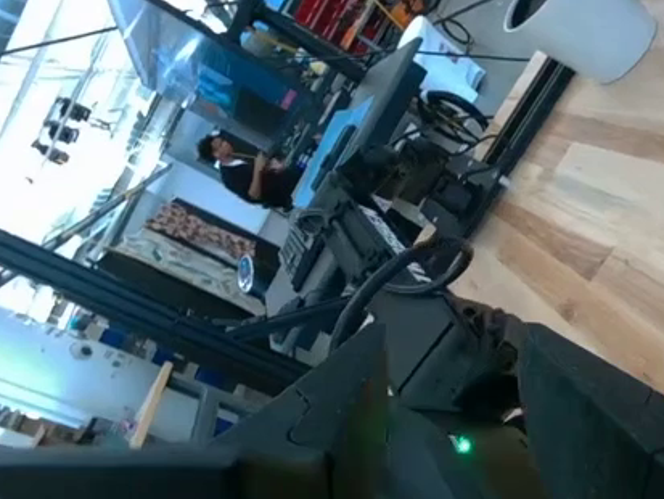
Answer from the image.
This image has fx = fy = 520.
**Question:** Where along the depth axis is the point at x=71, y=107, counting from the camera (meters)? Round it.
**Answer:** Roughly 5.0 meters.

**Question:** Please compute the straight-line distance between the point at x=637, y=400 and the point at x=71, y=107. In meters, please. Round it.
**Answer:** About 5.6 meters apart.

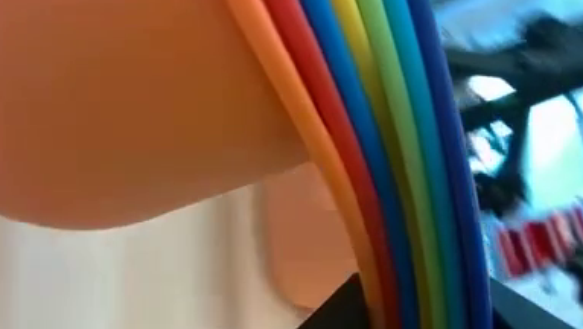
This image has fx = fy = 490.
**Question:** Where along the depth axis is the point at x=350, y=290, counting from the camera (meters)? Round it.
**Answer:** Roughly 0.1 meters.

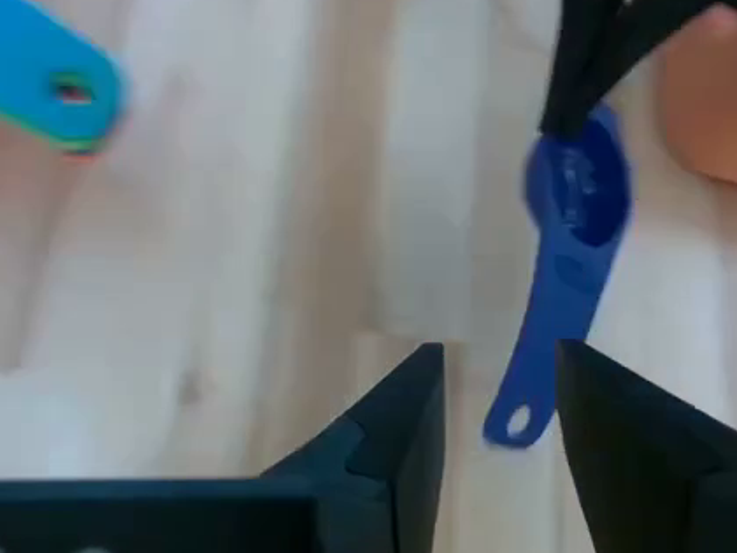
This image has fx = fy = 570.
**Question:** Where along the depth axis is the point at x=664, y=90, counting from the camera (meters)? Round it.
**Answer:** Roughly 0.3 meters.

